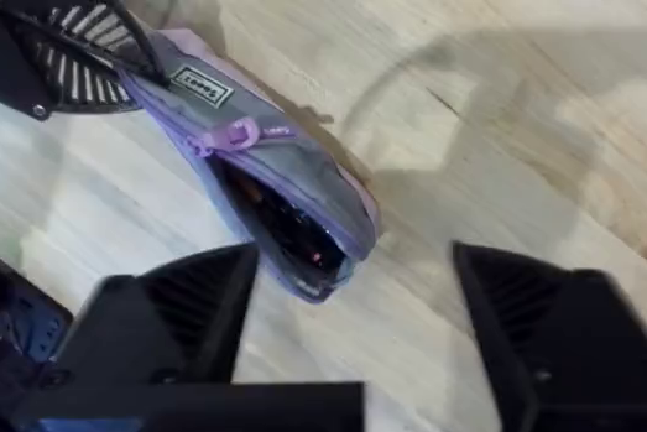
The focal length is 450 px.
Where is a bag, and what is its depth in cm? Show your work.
Location: (260, 171)
Opposite edges: (210, 196), (289, 117)
Apparent size = √((289 - 210)² + (196 - 117)²) = 112 px
Actual size ≈ 7.4 cm
Distance = focal length · actual size / apparent size = 450 · 7.4 / 112 = 29.7 cm
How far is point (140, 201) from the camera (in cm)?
40.2
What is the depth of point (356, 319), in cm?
39.5
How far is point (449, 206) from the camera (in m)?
0.351
